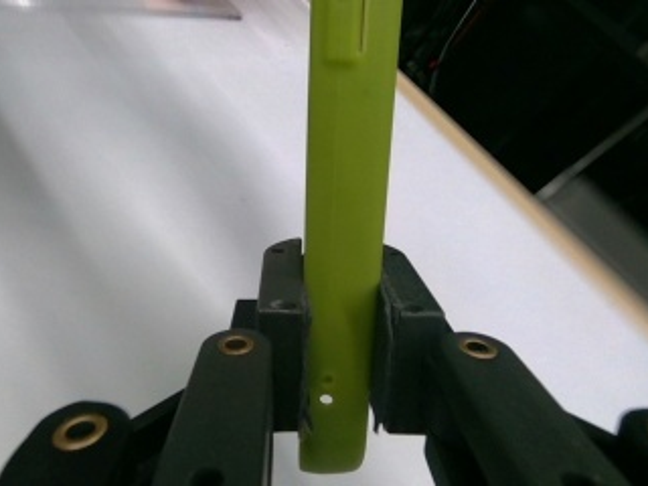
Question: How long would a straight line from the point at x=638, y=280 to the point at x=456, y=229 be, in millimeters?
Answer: Approx. 1407 mm

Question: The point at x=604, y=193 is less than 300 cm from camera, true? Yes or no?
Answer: Yes

